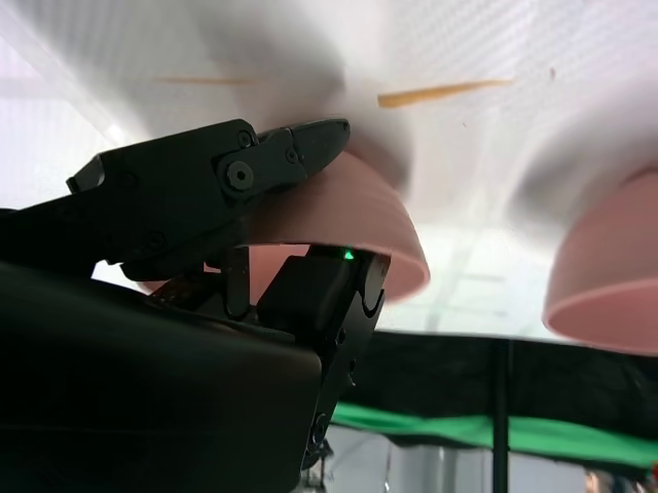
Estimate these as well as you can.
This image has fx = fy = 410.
**From where this photo was taken, how far away is pixel 205,61 in inches?**
5.7in.

**depth from camera for pixel 246,188
Give it in inches.**
3.7in.

**What is the Euclidean distance between pixel 608,413 and pixel 136,82 in inches?**
28.9in.

**Depth to pixel 136,82, please. Give it in inches.**
6.3in.

**what depth is pixel 437,286 at
Give it in inches.**
13.0in.

